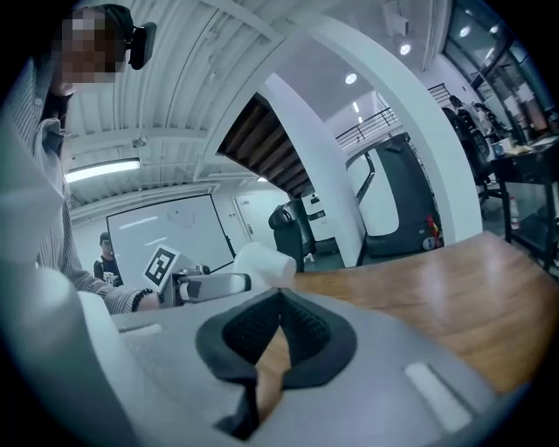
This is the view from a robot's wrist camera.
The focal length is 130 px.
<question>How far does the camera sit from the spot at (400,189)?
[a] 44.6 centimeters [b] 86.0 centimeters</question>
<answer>[b]</answer>
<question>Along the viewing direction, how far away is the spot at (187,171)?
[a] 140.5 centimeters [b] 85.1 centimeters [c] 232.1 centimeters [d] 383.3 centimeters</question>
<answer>[c]</answer>
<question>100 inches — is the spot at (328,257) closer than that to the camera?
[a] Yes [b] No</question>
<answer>[a]</answer>
